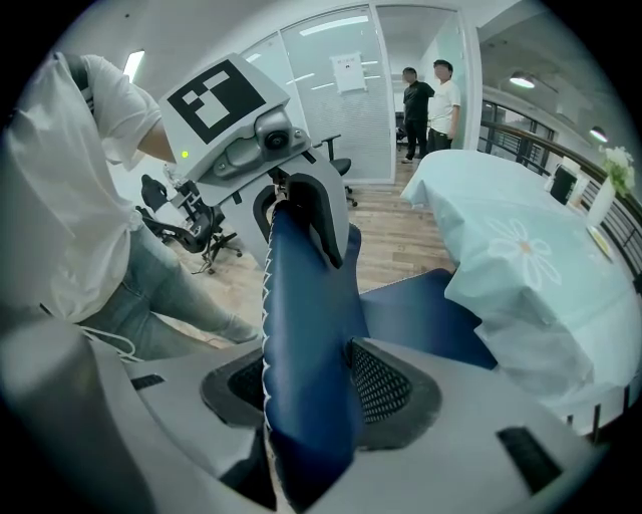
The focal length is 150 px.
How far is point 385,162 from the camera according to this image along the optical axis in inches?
68.60

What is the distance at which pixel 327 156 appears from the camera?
5.984ft

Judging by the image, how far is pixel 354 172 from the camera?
197.3 cm

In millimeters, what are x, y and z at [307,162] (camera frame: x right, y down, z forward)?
(-12, -85, 113)

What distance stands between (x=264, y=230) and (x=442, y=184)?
0.371 m

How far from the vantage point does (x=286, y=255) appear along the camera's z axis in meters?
0.102

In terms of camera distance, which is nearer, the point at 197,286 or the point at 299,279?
the point at 299,279

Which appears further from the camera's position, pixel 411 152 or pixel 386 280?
pixel 411 152

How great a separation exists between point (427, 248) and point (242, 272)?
1678 millimetres

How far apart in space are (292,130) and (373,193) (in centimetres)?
205.3

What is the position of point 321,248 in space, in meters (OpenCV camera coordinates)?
(0.000, -0.014, 0.149)

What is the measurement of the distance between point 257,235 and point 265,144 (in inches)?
2.66

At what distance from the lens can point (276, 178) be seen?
0.408 feet

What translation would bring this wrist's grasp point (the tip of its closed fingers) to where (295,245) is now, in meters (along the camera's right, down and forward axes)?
(-0.013, -0.066, 0.008)

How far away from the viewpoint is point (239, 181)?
0.101 m

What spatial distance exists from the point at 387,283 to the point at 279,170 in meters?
0.997

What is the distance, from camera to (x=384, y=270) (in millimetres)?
1030

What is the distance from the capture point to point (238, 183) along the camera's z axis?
3.97 inches

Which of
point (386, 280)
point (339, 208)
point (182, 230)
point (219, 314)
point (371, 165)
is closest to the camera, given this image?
point (339, 208)

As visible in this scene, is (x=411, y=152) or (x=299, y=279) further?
(x=411, y=152)

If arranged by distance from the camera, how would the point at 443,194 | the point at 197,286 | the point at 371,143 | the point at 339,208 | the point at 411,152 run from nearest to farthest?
1. the point at 339,208
2. the point at 443,194
3. the point at 197,286
4. the point at 371,143
5. the point at 411,152

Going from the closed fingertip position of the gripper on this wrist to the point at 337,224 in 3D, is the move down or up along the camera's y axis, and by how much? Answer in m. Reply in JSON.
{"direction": "up", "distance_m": 0.087}

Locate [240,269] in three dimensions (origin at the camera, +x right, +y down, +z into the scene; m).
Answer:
(-0.820, 0.070, 1.421)

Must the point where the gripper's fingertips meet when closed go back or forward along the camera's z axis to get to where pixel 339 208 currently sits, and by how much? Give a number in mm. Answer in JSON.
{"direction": "forward", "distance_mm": 21}

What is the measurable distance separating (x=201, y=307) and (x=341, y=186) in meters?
0.608

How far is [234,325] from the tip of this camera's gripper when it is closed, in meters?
0.671

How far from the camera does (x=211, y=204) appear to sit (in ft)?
0.323
